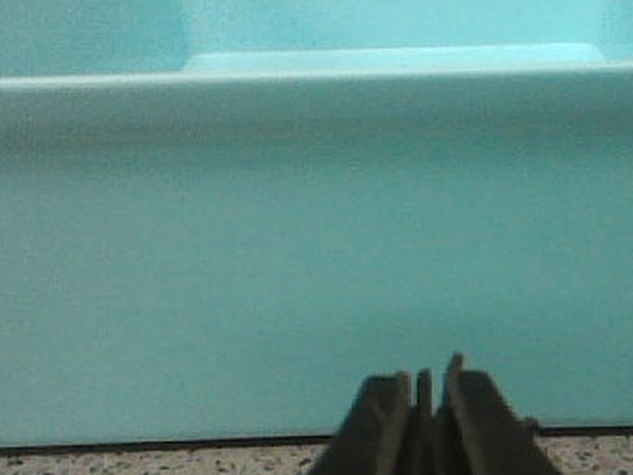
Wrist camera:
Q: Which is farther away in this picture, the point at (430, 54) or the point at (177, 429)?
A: The point at (430, 54).
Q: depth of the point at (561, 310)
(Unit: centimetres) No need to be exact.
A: 20 cm.
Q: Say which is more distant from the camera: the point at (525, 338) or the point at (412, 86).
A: The point at (525, 338).
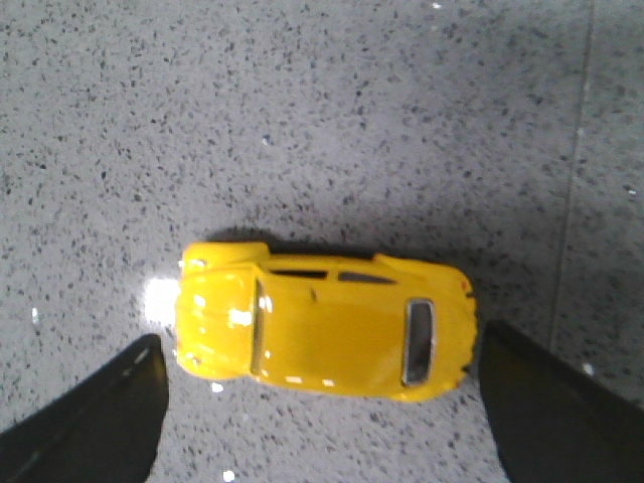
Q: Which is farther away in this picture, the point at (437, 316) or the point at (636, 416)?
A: The point at (437, 316).
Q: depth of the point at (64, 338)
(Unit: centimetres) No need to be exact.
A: 20 cm.
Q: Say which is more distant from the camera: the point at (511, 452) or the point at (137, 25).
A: The point at (137, 25).
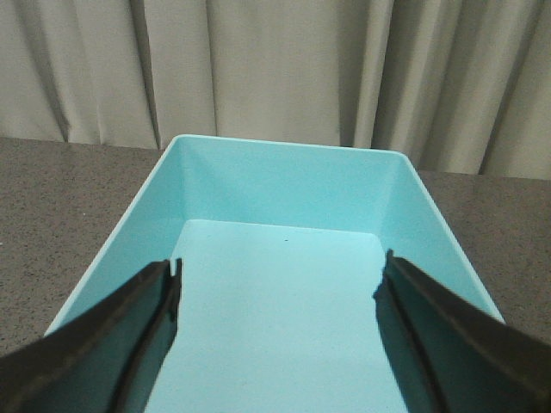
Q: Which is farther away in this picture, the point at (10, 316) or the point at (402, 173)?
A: The point at (402, 173).
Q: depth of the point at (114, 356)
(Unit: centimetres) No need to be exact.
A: 8 cm.
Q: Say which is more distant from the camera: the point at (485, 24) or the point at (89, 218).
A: The point at (485, 24).
